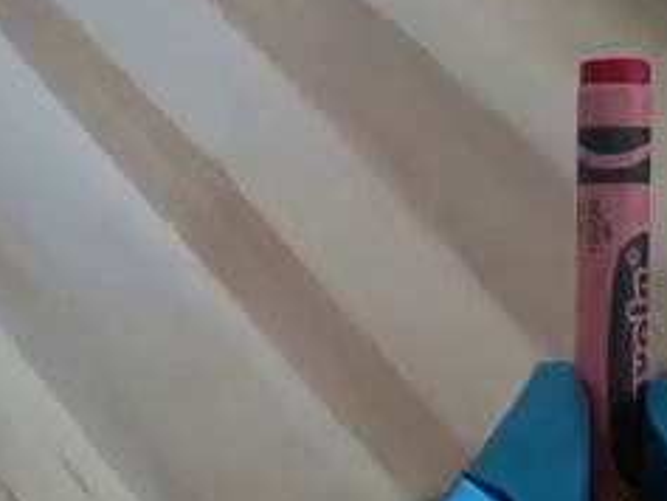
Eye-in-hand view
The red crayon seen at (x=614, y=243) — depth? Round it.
That's 9 cm.
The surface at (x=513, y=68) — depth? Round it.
That's 23 cm.
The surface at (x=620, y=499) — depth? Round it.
That's 9 cm.
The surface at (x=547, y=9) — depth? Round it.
That's 23 cm.
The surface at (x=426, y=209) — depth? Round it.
That's 22 cm.
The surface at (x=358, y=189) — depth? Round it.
That's 23 cm.
